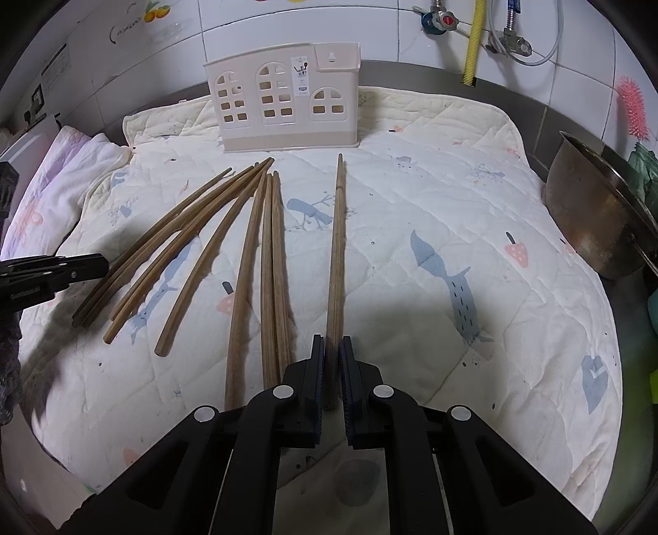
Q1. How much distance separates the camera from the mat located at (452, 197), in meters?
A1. Approximately 0.214 meters.

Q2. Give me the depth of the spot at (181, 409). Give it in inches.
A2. The camera is 4.3 inches from the spot at (181, 409).

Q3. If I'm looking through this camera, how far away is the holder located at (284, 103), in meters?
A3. I'd say 0.247 meters.

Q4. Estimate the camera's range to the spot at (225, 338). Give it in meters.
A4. Looks like 0.137 meters.

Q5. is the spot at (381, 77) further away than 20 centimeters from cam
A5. yes

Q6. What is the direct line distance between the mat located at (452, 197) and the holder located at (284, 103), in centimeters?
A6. About 22.0 centimeters, straight-line.

